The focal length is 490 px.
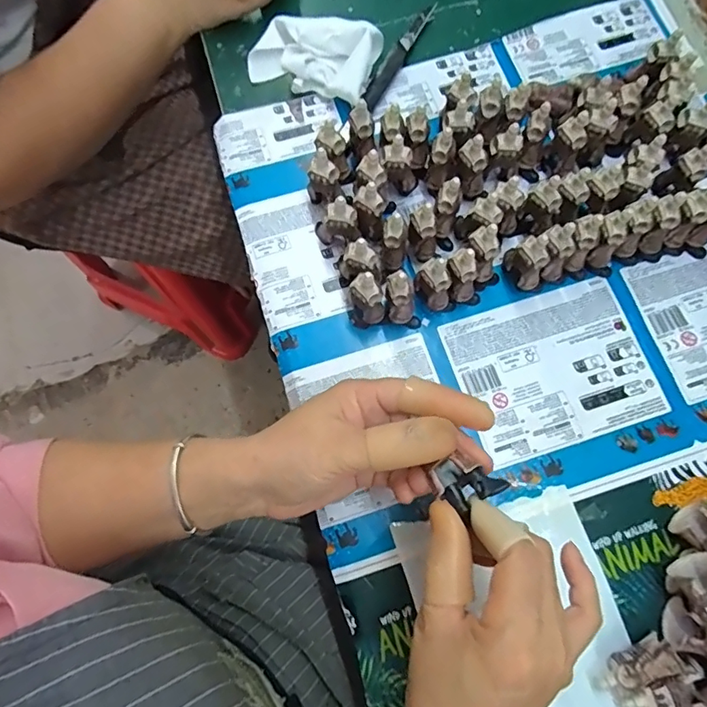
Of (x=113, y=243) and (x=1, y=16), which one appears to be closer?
(x=1, y=16)

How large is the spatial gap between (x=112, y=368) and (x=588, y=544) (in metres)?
1.053

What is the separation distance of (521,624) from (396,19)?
0.479m

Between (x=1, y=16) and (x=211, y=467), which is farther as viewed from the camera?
(x=1, y=16)

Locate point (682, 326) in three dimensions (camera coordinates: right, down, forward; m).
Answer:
(0.242, -0.020, 0.358)

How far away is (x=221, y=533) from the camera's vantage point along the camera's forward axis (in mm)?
425

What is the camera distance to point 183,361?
1.095m

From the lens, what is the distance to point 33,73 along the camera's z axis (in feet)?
1.373

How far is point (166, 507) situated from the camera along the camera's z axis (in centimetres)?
28.8

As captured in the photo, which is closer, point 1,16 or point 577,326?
point 577,326

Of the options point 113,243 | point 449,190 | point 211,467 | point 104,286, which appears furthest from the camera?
point 104,286

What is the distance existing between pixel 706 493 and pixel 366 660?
0.819 ft

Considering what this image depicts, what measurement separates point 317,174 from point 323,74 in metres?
0.124

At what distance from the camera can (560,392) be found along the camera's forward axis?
347 millimetres

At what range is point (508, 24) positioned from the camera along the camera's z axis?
429 mm

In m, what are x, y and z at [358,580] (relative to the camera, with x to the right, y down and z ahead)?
(0.003, 0.148, 0.317)

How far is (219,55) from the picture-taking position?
42.8 centimetres

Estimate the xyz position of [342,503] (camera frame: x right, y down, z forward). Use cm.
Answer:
(-0.8, 10.1, 33.0)

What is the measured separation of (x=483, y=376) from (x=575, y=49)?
1.003 feet

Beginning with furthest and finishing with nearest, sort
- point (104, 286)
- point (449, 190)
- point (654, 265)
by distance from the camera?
point (104, 286) → point (654, 265) → point (449, 190)

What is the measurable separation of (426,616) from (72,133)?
489 mm

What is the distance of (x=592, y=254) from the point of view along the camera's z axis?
1.154 ft

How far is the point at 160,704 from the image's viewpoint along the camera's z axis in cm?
20.4
